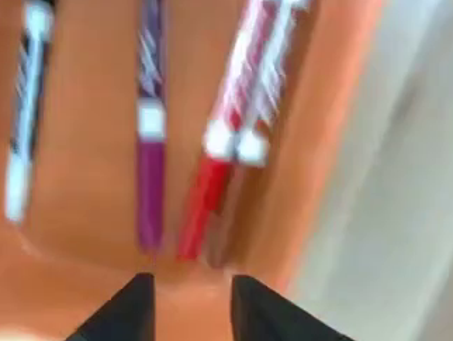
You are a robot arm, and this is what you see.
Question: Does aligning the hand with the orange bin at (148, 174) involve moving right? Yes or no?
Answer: No

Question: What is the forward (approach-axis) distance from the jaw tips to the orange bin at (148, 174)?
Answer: Around 8.6 cm

